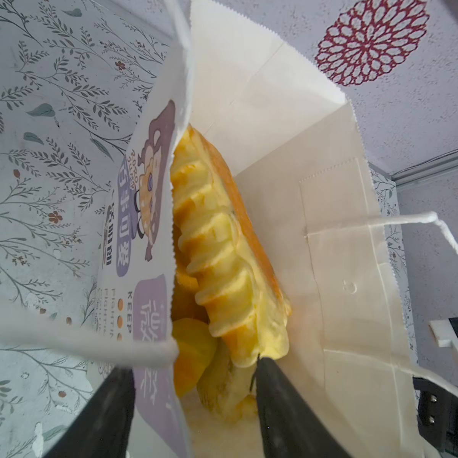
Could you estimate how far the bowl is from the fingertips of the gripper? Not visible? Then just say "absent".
absent

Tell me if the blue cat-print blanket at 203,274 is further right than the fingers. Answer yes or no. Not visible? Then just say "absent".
absent

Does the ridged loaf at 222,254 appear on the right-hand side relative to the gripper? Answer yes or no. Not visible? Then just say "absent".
yes

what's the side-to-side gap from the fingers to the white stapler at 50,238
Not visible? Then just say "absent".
absent

